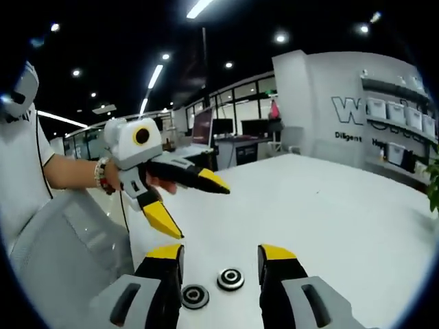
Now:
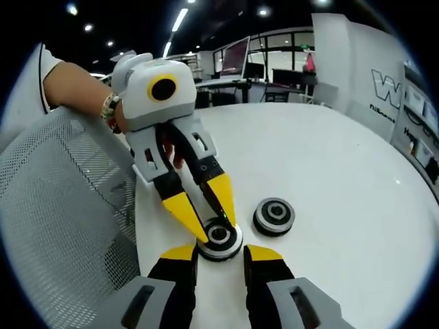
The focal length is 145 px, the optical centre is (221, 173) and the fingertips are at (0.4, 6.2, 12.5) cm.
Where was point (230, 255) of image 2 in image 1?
[202, 305]
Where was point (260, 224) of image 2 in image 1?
[221, 285]
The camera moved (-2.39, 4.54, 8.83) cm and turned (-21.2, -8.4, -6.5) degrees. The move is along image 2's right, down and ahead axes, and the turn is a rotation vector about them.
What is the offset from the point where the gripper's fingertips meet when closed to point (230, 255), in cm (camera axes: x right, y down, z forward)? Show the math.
Match in image 1: (202, 305)
Lens distortion: too large to triangulate
Depth: about 11.1 cm
Right of the camera: about 0.8 cm
Down from the camera: about 7.0 cm
From the fingertips = (right, down, depth) - fingertips = (0.8, 7.0, 11.1) - (0.4, 6.2, 12.5) = (0.4, 0.8, -1.4) cm
Between the fingers? yes
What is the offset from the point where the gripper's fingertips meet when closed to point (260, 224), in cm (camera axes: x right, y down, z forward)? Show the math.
Match in image 1: (221, 285)
Lens distortion: too large to triangulate
Depth: about 13.2 cm
Right of the camera: about 3.8 cm
Down from the camera: about 4.9 cm
From the fingertips = (right, down, depth) - fingertips = (3.8, 4.9, 13.2) - (0.4, 6.2, 12.5) = (3.4, -1.3, 0.7) cm
Between the fingers? maybe
